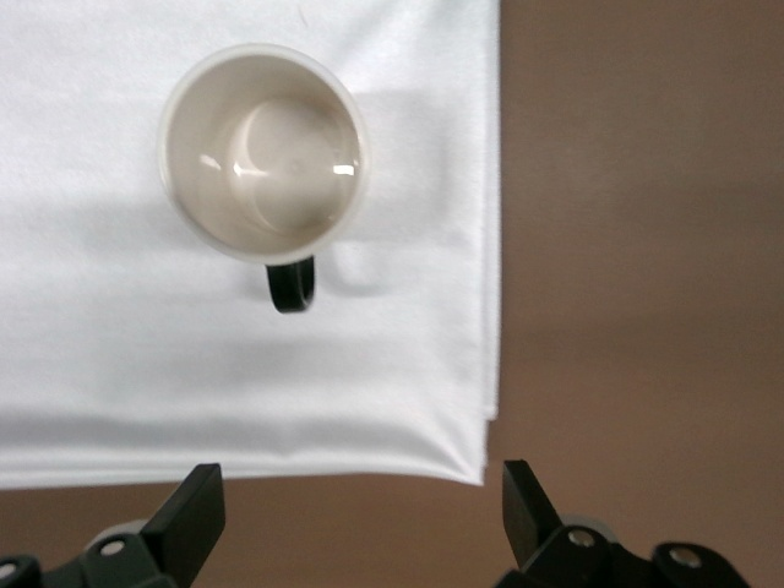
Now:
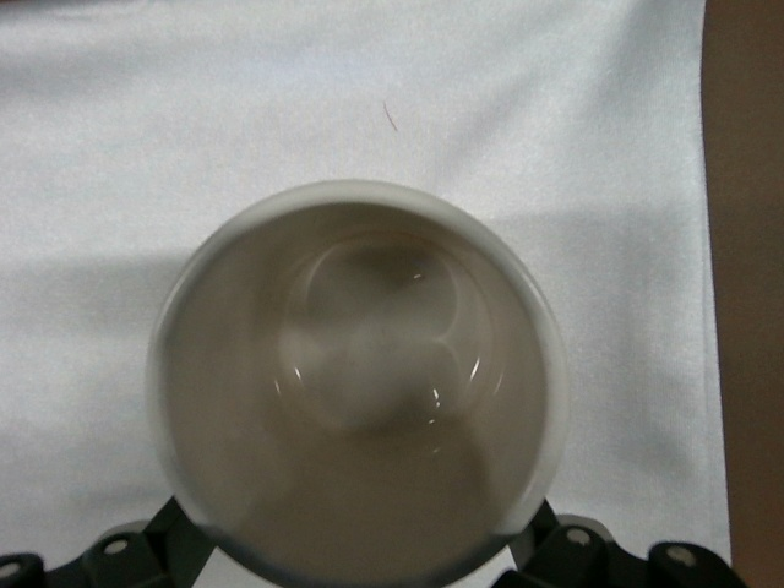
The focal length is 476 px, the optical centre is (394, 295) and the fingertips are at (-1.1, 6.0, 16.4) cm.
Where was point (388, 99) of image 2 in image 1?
[302, 4]
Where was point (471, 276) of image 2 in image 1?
[350, 128]
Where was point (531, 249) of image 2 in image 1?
[391, 113]
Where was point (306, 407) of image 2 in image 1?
[245, 206]
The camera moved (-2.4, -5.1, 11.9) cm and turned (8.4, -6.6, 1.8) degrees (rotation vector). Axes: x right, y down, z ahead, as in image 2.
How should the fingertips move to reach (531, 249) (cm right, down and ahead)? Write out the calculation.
Match in image 1: (391, 113)
Lens distortion: small
With the camera's turn undone = (391, 113) rotated by (-8.4, 6.6, -1.8) degrees = (441, 188)
Parallax in x = 441 - 531 = -90 px
Pixels from centre = 441 - 394 = 47 px
Depth = (focal length × move right - pixels from centre × move ahead) / parallax = (476 × (-2.4) - 47 × 11.9) / (-90) = (-1142.4 - 559.3) / (-90) = -1701.7 / (-90) = 18.9 cm
Right of the camera = (x - centre x) × depth / focal length = (531 - 394) × 18.9 / 476 = 5.4 cm
Down from the camera = (y - centre y) × depth / focal length = (249 - 295) × 18.9 / 476 = -1.8 cm
Offset = (right, down, depth) - fingertips = (5.4, -1.8, 18.9) - (-1.1, 6.0, 16.4) = (6.5, -7.8, 2.5) cm
Would closing now pinch that exact spot? no
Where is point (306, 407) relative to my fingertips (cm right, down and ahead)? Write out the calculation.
Match in image 1: (245, 206)
Lens distortion: small
With the camera's turn undone = (245, 206) rotated by (-8.4, 6.6, -1.8) degrees = (304, 282)
Parallax in y = 282 - 407 = -125 px
Pixels from centre = 282 - 295 = -13 px
Depth = (focal length × move down - pixels from centre × move ahead) / parallax = (476 × (-5.1) - (-13) × 11.9) / (-125) = (-2427.6 - (-154.7)) / (-125) = -2272.9 / (-125) = 18.2 cm
Right of the camera = (x - centre x) × depth / focal length = (306 - 394) × 18.2 / 476 = -3.4 cm
Down from the camera = (y - centre y) × depth / focal length = (407 - 295) × 18.2 / 476 = 4.3 cm
Offset = (right, down, depth) - fingertips = (-3.4, 4.3, 18.2) - (-1.1, 6.0, 16.4) = (-2.3, -1.7, 1.8) cm
Would closing now pinch that exact spot? no
